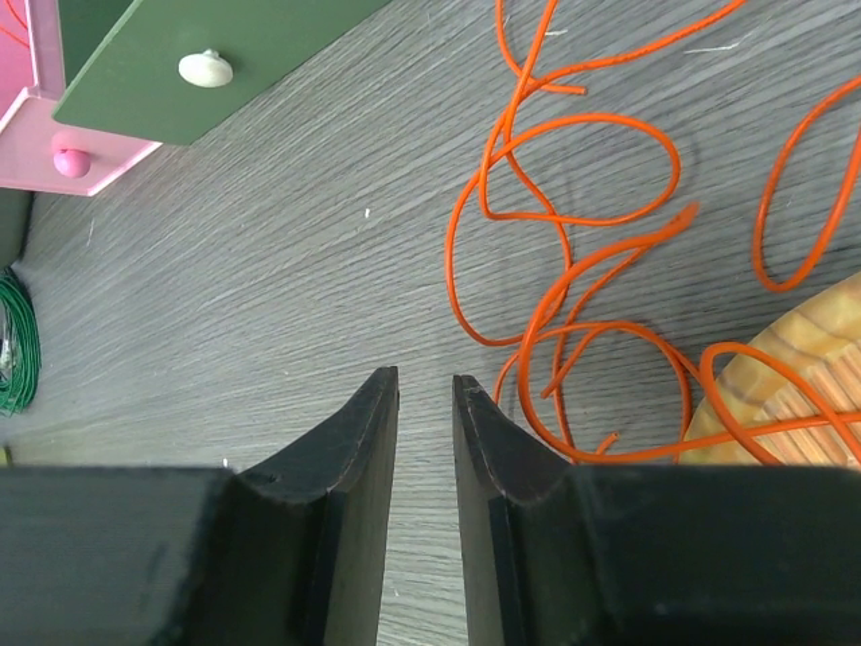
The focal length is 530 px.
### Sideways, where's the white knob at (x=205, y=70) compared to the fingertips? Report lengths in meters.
Left 0.093 meters.

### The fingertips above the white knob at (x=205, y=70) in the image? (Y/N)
N.

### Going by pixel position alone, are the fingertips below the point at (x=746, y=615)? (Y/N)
N.

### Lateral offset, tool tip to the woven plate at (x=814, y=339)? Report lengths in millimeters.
Right 79 millimeters.

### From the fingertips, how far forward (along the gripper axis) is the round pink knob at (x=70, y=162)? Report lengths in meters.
0.198 meters.

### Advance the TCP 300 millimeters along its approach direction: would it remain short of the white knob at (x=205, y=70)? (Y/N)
N.

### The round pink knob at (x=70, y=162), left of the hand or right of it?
Left.

